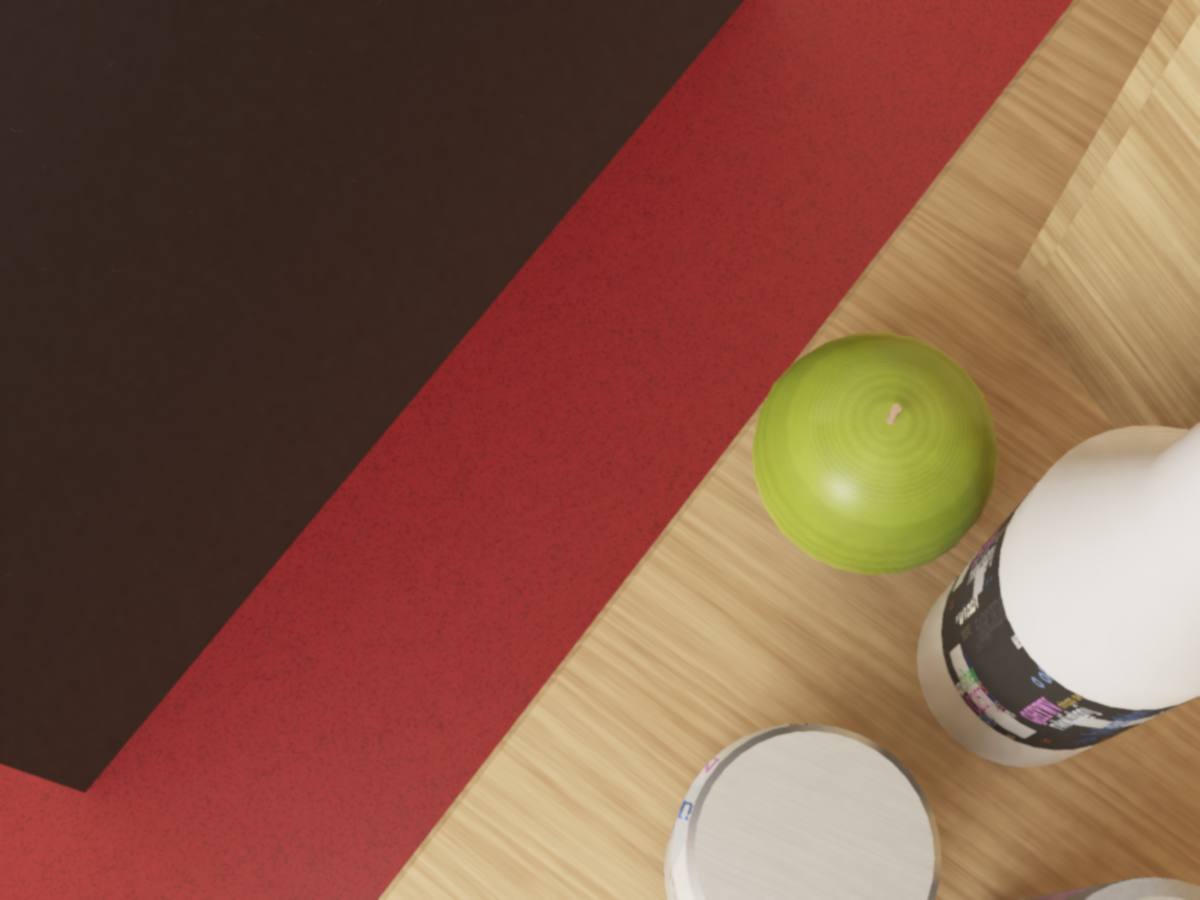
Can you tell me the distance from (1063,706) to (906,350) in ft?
0.38

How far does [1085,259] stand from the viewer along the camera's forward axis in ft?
1.61

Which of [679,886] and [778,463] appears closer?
[679,886]

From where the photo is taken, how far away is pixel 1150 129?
42.4cm

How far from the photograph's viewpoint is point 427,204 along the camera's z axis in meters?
1.22

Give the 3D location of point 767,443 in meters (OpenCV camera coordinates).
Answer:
(0.046, -0.002, 0.487)

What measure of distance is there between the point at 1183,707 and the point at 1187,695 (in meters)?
0.14

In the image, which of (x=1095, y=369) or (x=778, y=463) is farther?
(x=1095, y=369)

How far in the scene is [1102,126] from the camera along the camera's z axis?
45.1 centimetres

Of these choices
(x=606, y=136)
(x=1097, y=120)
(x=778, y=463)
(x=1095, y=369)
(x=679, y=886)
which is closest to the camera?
(x=679, y=886)

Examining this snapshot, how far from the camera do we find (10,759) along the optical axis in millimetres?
1199

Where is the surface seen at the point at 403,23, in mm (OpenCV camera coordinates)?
(-113, -245, 1009)

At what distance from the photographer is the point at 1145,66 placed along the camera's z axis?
0.42m

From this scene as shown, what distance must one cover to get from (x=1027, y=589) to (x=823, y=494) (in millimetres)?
99

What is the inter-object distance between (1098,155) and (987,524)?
120 millimetres

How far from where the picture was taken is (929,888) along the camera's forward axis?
40.5cm

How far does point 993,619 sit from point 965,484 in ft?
0.22

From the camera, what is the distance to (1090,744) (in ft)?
1.51

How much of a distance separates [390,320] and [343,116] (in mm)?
301

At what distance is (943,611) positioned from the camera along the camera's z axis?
47.8 centimetres

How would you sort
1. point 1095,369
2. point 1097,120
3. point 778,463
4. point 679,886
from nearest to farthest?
point 679,886 → point 778,463 → point 1095,369 → point 1097,120

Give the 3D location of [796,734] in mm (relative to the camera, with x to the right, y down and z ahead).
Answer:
(47, 67, 415)
